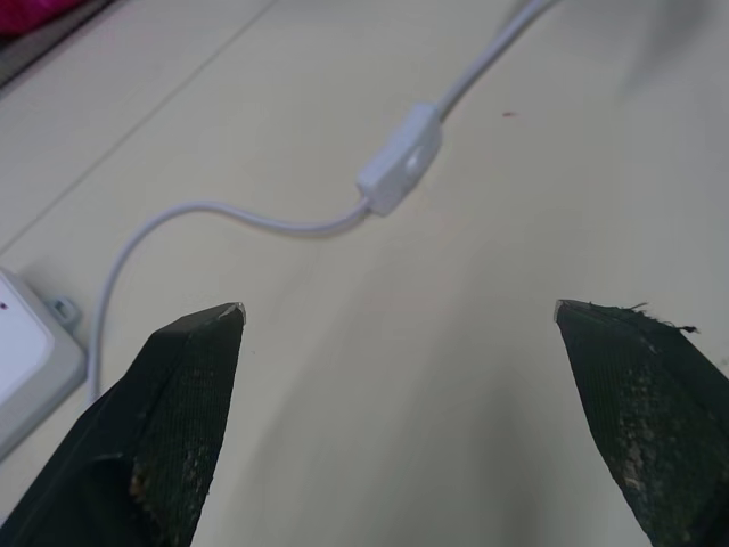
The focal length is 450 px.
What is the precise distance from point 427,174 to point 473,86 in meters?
0.067

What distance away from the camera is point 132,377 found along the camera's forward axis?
2.62 inches

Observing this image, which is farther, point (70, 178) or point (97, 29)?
point (97, 29)

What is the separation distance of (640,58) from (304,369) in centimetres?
23.8

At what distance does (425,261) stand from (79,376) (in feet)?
0.573

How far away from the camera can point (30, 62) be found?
40.2 cm

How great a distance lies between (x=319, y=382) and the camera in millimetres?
183

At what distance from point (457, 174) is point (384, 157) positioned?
4.2cm

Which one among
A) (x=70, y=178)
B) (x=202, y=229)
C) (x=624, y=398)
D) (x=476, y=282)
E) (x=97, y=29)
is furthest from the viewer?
(x=97, y=29)

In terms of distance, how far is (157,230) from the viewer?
0.823 feet

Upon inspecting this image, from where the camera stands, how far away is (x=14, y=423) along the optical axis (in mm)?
201

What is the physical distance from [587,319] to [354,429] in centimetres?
10.5

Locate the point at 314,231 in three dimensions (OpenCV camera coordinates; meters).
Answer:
(-0.025, -0.022, 0.226)

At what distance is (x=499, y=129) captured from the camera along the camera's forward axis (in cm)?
23.5

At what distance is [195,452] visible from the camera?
7.3 cm

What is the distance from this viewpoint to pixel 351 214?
0.733 ft

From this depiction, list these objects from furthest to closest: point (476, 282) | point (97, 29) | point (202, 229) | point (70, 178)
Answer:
point (97, 29) > point (70, 178) > point (202, 229) > point (476, 282)

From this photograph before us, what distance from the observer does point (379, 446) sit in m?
0.161

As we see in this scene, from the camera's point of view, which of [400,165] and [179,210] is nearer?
[400,165]

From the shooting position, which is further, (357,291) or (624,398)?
(357,291)

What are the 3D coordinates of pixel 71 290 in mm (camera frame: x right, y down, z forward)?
(-161, 8, 244)

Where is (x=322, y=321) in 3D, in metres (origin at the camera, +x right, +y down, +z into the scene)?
(-0.018, 0.021, 0.199)
